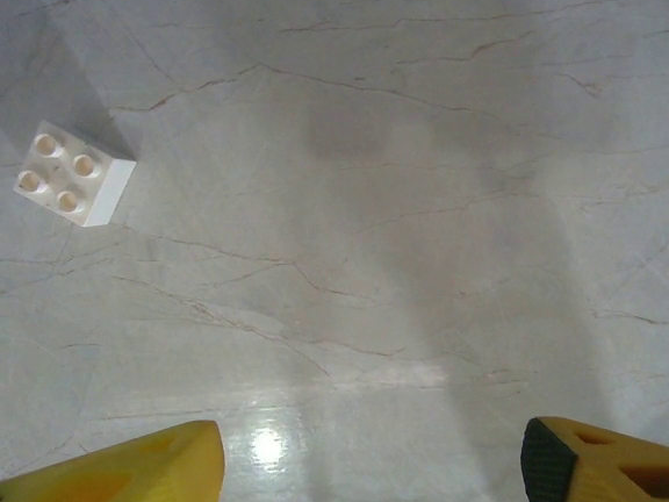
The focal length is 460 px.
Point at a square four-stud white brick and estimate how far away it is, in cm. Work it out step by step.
Position in the image: (72, 173)
Edges: (56, 213), (88, 143)
Span in pixels = √((88 − 56)² + (213 − 143)²) = 77 px
Physical span ≈ 3.1 cm
Distance from the camera = focal length × physical span ÷ span in pixels = 460 × 3.1 ÷ 77 = 18.5 cm
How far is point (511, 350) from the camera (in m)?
0.218
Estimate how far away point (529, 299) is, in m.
0.213
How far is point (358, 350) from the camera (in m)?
0.216
